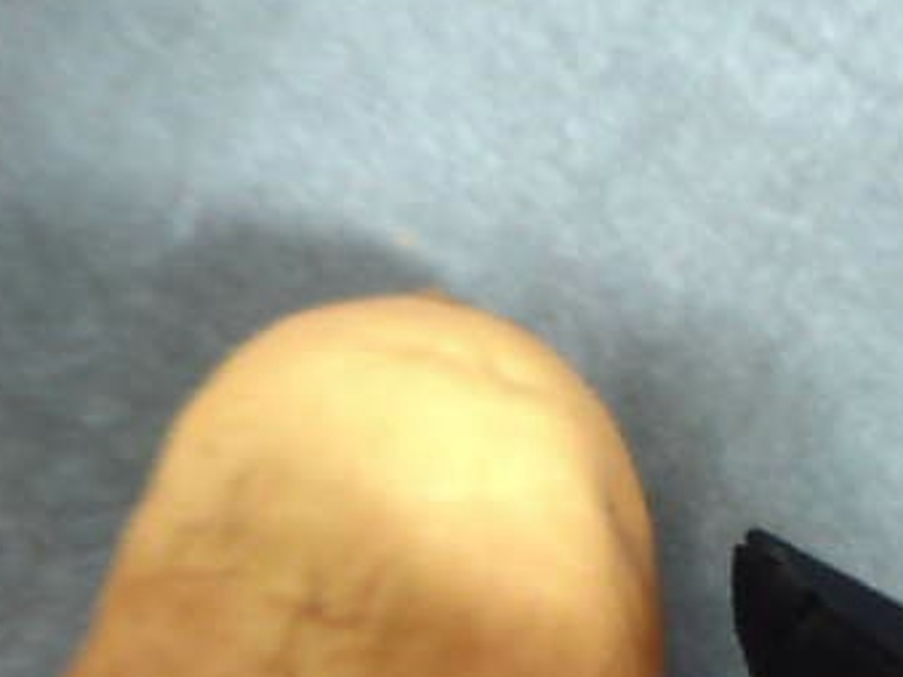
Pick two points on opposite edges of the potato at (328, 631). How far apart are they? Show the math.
Physical size ≈ 5.8 cm
Edges: (89, 631), (659, 631)
Apparent size = 659 − 89 = 570 px
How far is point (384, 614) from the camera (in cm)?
11.3
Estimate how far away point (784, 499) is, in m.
0.164
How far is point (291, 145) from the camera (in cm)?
17.9
